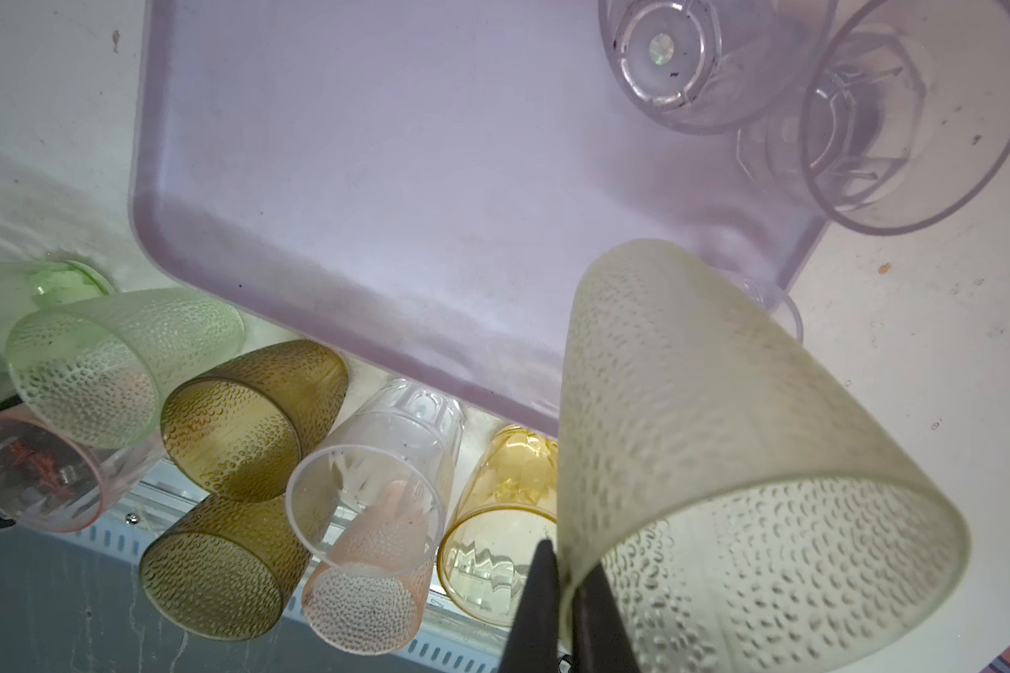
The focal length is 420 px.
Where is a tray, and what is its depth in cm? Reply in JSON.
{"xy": [397, 151], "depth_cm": 24.5}
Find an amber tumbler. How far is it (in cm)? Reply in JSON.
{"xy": [247, 417], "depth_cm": 26.8}
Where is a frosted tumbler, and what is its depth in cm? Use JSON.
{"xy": [740, 618], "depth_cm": 12.3}
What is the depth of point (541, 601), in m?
0.073
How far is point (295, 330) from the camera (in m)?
0.269
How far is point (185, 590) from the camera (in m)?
0.233
